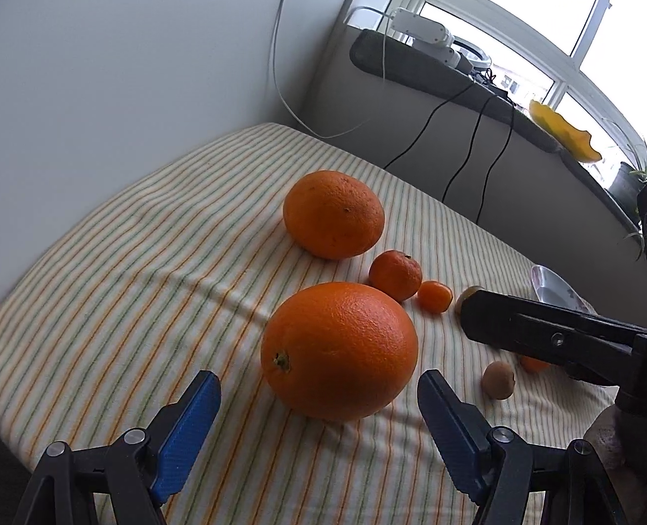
How far is the point at (527, 183) away from the point at (393, 246) (metres)? About 0.421 meters, straight-line.
What is the direct line distance between the point at (381, 277) and the point at (503, 391) (metres)? 0.123 meters or so.
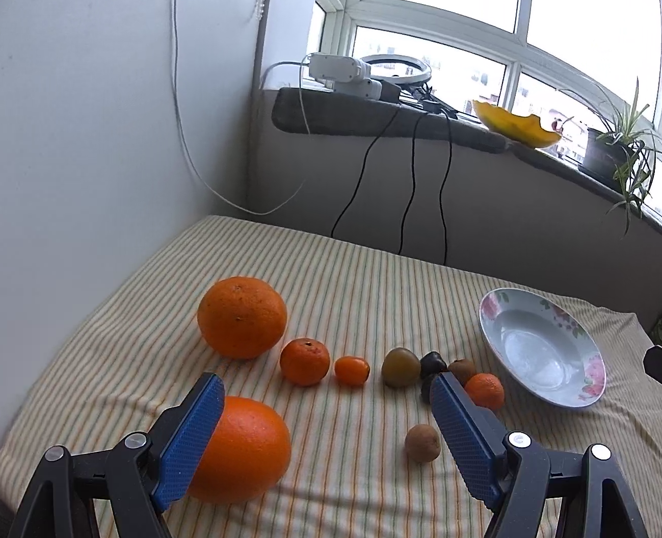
How far is the point at (422, 182) away from the point at (195, 141) (metres)? About 0.378 meters, straight-line.
What is the direct line distance between the point at (531, 408) and the point at (183, 460) (metres)? 0.298 meters or so.
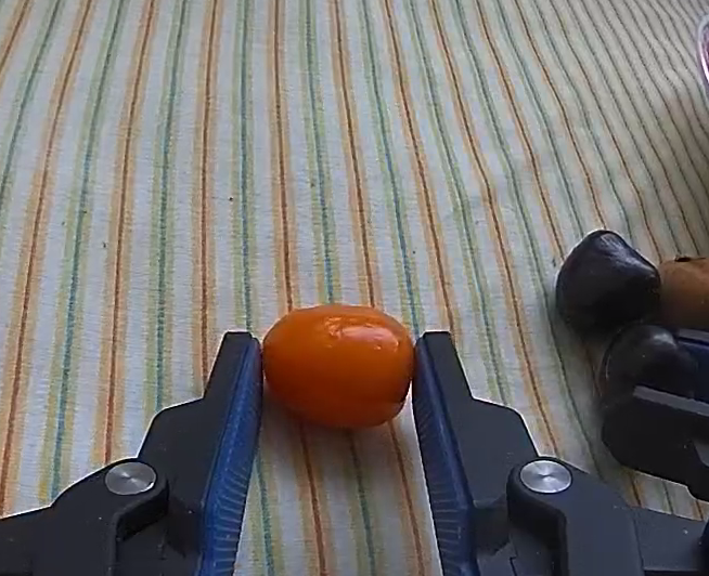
How far is the point at (495, 114) away from the point at (449, 288) (metres)? About 0.069 meters, straight-line.
What is the direct line distance between the point at (706, 107) and the point at (673, 179) (metres)? 0.063 meters or so.
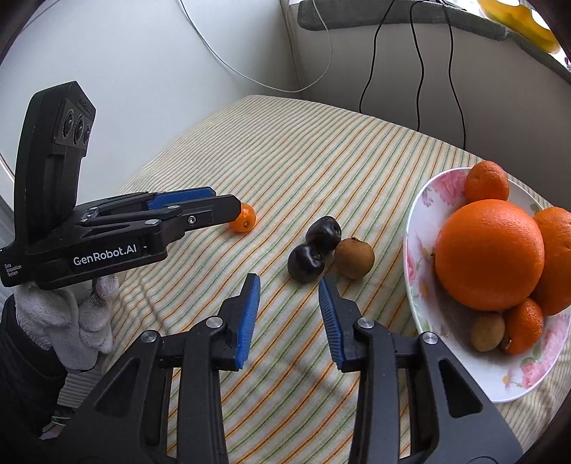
How far is the point at (257, 60) away from the point at (330, 187) (metres)? About 0.385 meters, straight-line.
What is the direct line distance between the point at (283, 290) and the point at (335, 146) (metres)? 0.164 meters or so.
